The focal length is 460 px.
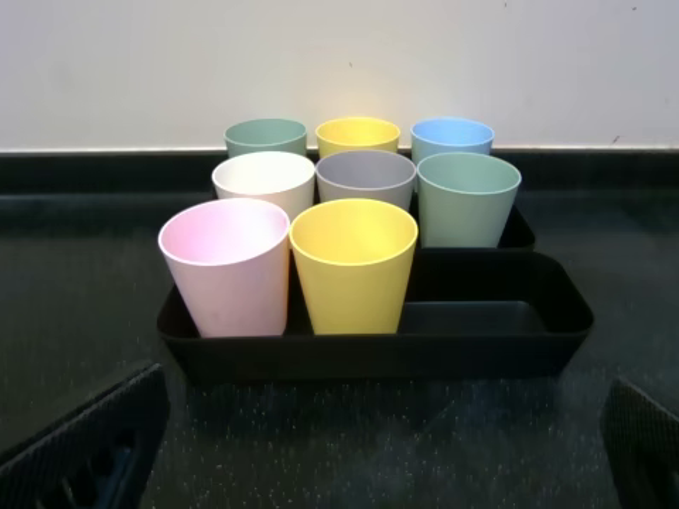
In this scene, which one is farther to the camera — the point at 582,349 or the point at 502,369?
the point at 582,349

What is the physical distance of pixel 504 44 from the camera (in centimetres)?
42.7

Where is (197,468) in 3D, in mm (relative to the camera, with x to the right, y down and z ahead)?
(-74, 112, 242)

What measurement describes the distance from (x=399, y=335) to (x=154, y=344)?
173 millimetres

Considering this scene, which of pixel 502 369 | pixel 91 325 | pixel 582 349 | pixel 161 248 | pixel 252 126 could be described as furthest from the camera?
pixel 252 126

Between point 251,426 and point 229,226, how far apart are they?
124mm

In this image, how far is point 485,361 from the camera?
272mm

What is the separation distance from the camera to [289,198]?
0.322m

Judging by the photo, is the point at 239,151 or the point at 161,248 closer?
the point at 161,248

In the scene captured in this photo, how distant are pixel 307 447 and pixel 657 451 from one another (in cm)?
20.0

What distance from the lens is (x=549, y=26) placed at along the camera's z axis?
41.7 centimetres

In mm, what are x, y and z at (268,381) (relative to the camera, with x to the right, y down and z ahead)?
(-44, 79, 287)

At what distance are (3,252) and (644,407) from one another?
0.497 meters

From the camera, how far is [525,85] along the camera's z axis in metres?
0.446

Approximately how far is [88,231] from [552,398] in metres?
0.424

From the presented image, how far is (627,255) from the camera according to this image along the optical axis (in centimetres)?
39.6

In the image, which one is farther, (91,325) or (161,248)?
(91,325)

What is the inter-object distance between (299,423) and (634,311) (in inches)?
10.29

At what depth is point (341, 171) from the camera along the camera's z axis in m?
0.367

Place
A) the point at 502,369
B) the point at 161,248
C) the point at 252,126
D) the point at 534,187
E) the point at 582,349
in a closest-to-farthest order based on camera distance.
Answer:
1. the point at 161,248
2. the point at 502,369
3. the point at 582,349
4. the point at 252,126
5. the point at 534,187

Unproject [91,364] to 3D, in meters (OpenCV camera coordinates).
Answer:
(-0.163, 0.072, 0.307)

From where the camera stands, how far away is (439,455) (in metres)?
0.242

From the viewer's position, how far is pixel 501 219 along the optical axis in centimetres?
32.5
